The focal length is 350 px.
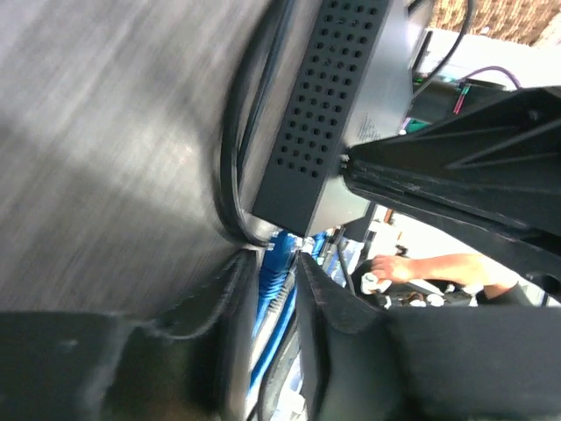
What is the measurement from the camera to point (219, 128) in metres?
0.095

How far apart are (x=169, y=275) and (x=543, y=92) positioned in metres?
0.152

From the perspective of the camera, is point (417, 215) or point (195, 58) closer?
point (195, 58)

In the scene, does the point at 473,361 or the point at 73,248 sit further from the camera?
the point at 73,248

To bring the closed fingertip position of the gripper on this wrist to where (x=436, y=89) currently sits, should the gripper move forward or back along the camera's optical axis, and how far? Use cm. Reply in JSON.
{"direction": "forward", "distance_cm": 33.4}

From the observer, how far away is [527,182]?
4.31 inches

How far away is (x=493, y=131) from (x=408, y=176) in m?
0.049

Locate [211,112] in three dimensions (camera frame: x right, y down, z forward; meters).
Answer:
(-0.018, -0.026, 0.089)

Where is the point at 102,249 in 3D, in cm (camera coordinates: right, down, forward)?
(-3.7, 0.8, 7.1)

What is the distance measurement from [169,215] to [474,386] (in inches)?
2.97

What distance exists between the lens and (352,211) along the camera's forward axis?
0.648 feet

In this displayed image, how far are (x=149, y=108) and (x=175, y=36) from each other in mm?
15

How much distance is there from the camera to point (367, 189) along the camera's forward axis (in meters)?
0.136

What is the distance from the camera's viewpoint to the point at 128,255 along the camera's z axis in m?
0.079

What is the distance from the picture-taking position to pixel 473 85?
1.516 ft

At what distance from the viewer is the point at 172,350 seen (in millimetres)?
32

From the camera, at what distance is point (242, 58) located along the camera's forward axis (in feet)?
0.300

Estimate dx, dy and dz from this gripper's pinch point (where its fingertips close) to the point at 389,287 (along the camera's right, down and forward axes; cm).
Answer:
(29.5, 18.3, 77.5)

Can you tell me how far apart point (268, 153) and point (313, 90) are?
28 millimetres

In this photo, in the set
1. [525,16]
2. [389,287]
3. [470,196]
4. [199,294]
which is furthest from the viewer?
[389,287]

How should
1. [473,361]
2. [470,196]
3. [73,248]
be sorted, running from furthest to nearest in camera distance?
[470,196], [73,248], [473,361]

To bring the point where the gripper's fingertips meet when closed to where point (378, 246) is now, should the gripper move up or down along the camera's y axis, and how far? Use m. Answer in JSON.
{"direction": "down", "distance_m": 0.086}

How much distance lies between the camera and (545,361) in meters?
0.032

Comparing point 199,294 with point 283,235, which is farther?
point 283,235

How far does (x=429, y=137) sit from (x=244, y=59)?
85 mm

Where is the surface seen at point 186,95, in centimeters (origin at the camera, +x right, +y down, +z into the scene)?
(-2.1, -2.6, 7.7)

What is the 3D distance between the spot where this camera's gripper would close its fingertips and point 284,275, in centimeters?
1.1
